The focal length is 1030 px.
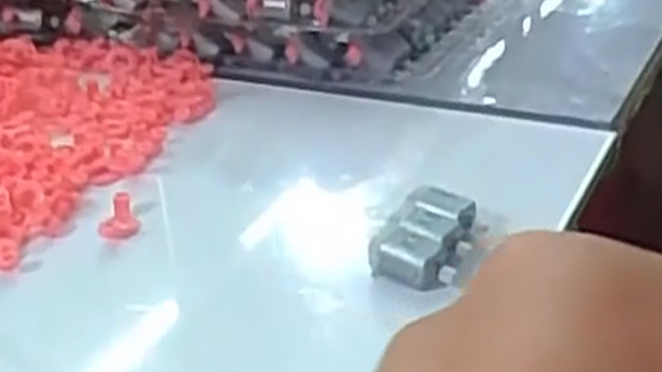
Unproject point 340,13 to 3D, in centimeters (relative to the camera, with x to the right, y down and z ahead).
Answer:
(0.5, -9.7, 58.4)

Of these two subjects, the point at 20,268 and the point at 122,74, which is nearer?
the point at 20,268

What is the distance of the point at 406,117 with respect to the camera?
577 millimetres

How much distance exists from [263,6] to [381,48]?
0.073 metres

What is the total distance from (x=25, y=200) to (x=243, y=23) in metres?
0.210

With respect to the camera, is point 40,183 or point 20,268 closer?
point 20,268

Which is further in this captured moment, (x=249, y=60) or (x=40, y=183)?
(x=249, y=60)

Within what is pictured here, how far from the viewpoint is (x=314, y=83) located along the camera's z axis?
61.7 centimetres

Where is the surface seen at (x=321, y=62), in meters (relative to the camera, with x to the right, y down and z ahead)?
(-0.006, -0.073, 0.613)

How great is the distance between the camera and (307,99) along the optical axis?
59.6 cm

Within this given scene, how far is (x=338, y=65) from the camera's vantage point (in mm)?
615

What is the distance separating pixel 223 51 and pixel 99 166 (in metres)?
0.171

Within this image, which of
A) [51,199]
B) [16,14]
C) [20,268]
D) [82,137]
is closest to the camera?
[20,268]

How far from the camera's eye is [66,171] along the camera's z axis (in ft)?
1.551

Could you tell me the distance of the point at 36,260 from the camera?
41.6 centimetres

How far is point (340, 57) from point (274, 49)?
4.1 cm

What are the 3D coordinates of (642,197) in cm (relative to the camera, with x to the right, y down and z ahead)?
(46.8, 1.8, 157.2)

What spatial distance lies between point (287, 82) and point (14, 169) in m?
0.198

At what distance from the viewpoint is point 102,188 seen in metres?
0.475

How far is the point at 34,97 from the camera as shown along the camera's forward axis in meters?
0.559

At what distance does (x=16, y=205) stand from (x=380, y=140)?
8.72 inches

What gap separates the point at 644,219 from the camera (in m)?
1.575

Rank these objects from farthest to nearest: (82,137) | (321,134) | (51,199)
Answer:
(321,134), (82,137), (51,199)
